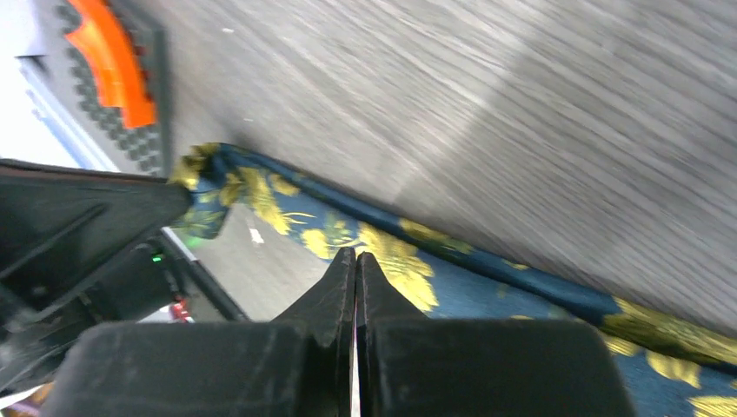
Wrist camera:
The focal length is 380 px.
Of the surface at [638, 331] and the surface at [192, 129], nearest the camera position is the surface at [638, 331].
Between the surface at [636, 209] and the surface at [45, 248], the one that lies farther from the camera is the surface at [45, 248].
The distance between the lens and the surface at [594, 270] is 12.6 centimeters.
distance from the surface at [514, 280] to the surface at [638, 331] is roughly 4.1 centimeters
